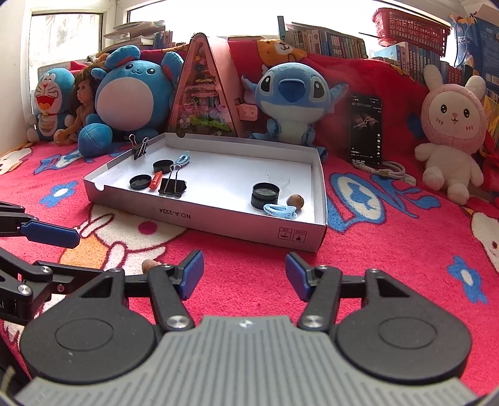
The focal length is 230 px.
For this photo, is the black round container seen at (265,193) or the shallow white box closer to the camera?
Pretty sure it's the black round container.
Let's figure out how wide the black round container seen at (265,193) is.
Looks like 3.2 cm.
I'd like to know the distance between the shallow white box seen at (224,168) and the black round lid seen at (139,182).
It comes to 13.6 cm.
